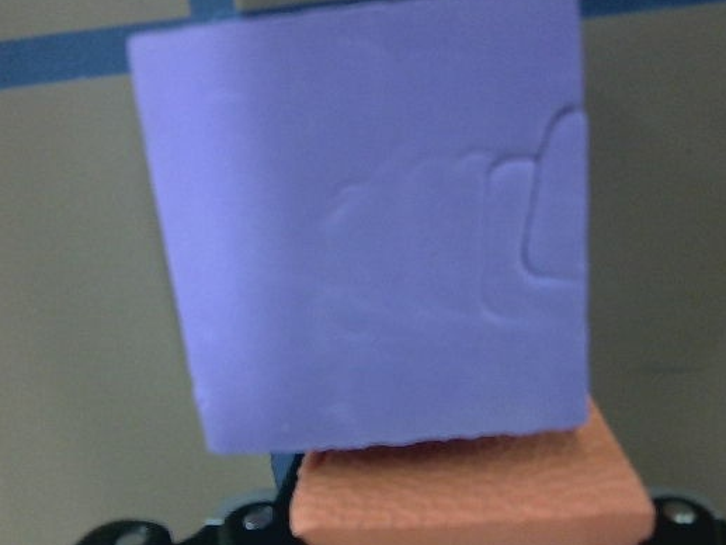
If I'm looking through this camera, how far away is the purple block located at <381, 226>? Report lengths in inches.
4 inches.
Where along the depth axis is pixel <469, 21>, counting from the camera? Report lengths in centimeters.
8 centimeters.
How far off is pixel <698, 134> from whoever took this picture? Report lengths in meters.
0.14 meters.
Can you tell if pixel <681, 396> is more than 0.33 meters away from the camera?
No.
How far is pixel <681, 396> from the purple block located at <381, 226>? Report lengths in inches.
4 inches.
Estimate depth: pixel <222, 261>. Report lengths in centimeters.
9 centimeters.
